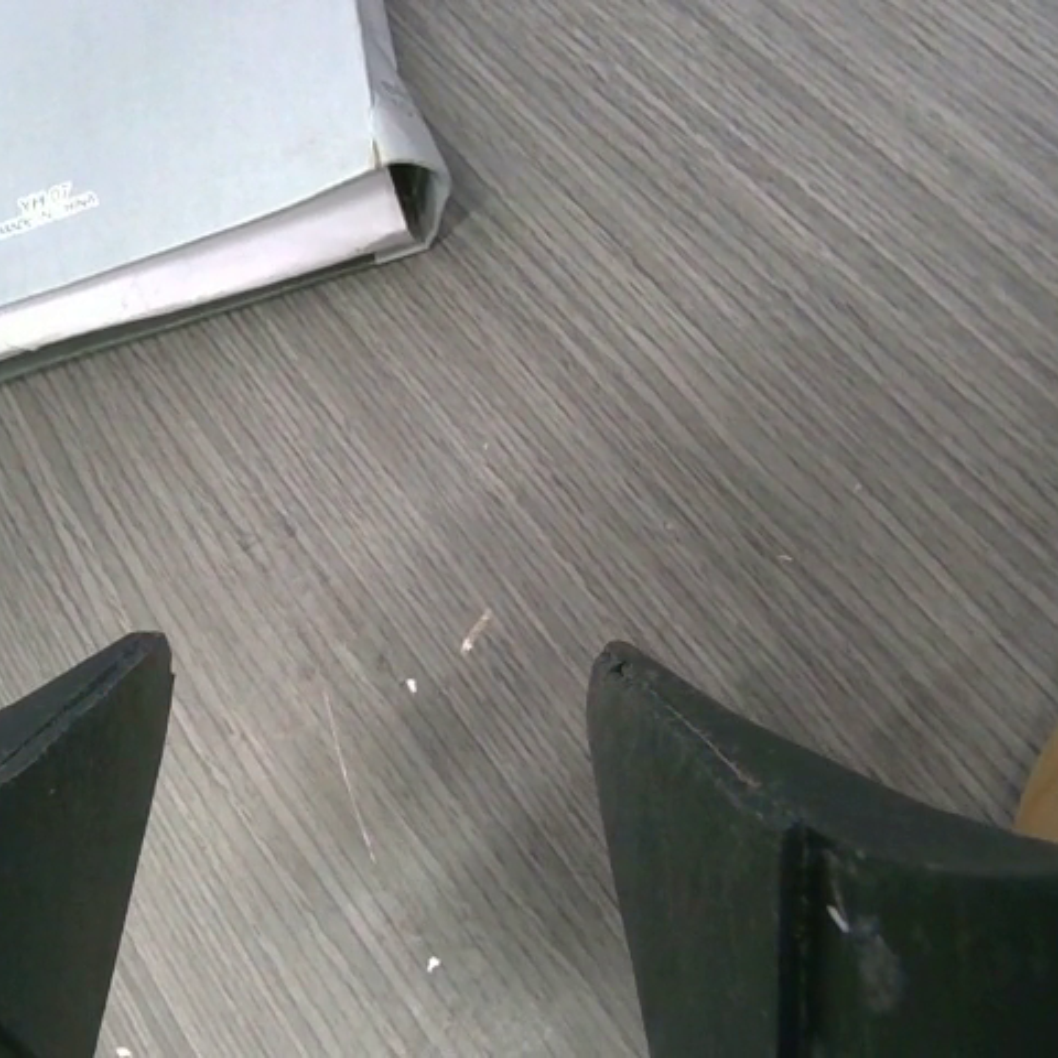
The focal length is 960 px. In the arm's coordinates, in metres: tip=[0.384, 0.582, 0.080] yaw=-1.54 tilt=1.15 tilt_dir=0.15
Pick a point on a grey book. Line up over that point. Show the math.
Grey book: pixel (56, 170)
Where the gripper would land: (447, 692)
Error right in the picture ≈ -0.079 m
Error up in the picture ≈ 0.114 m
Picture right, in the arm's axes = (cos(yaw), sin(yaw)) = (cos(-1.54), sin(-1.54)) = (0.031, -1.000)
Picture up, in the arm's axes = (-sin(yaw), cos(yaw)) = (1.000, 0.031)
Move = error right × picture right + error up × picture up = -0.079 × (0.031, -1.000) + 0.114 × (1.000, 0.031) = (0.112, 0.083) m
Goal = tip + move = (0.384, 0.582) + (0.112, 0.083) = (0.496, 0.665) m
Length of the move = √(0.112² + 0.083²) = 0.139 m
Lined up before the move (within 0.02 m)? 0.139 ≥ 0.02, so no
